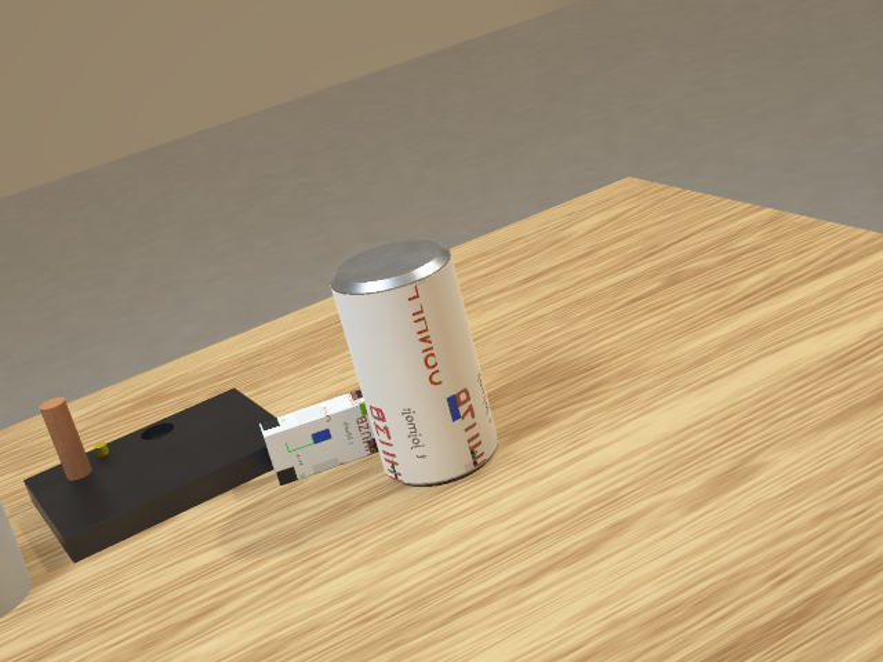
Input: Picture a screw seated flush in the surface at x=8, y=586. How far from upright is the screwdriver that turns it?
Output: 86 degrees
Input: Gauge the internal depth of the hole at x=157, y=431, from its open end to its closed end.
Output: 6 mm
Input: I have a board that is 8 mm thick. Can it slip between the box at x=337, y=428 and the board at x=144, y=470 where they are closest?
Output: No
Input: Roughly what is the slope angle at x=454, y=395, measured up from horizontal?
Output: 90 degrees
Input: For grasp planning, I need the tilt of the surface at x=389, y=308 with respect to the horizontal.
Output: 90 degrees
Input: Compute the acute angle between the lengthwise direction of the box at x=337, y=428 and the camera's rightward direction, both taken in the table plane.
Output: 16 degrees
